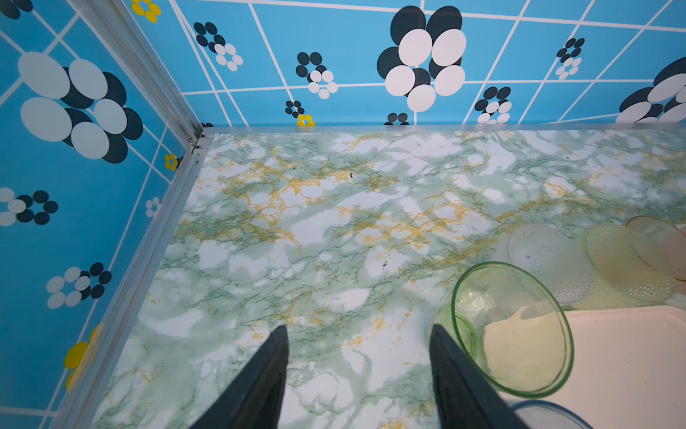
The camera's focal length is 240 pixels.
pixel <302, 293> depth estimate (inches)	12.6
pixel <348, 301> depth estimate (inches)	12.4
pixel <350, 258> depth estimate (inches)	13.6
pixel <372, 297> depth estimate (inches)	12.5
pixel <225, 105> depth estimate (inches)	18.4
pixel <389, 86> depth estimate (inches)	17.8
